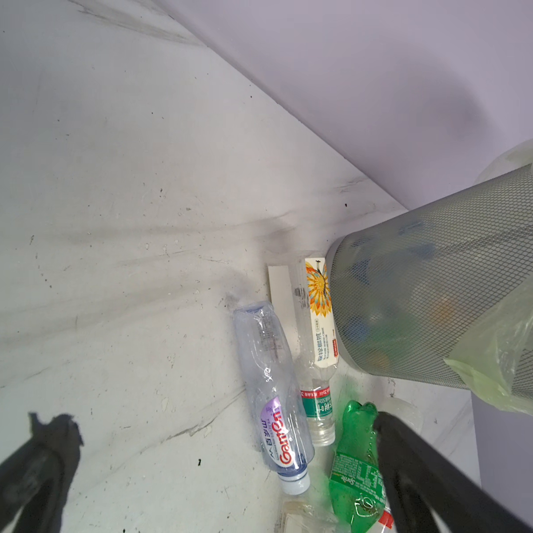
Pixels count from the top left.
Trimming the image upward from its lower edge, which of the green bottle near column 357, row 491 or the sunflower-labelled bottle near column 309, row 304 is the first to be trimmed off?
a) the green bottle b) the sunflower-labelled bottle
a
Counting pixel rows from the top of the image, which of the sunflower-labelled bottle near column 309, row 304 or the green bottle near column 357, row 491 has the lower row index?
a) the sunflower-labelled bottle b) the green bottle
a
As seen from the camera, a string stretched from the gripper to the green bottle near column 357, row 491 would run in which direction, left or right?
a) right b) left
a
